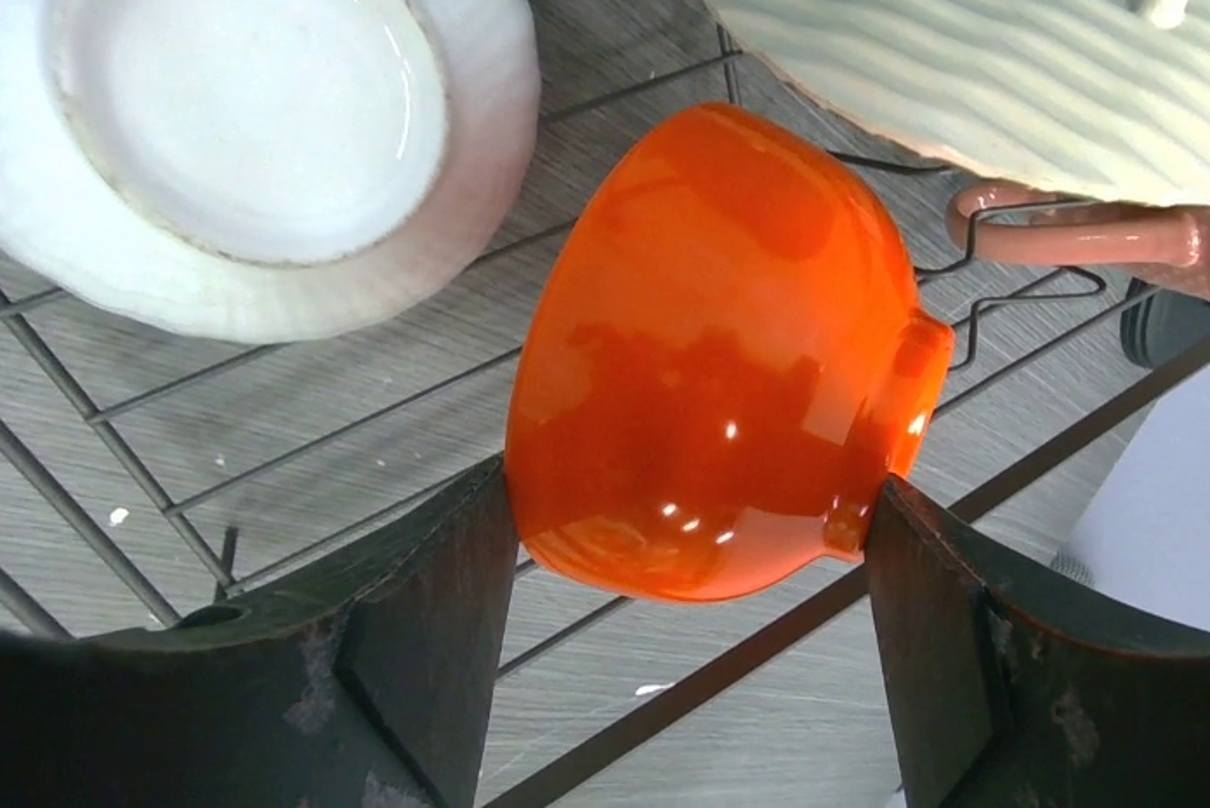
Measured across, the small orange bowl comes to 3 inches.
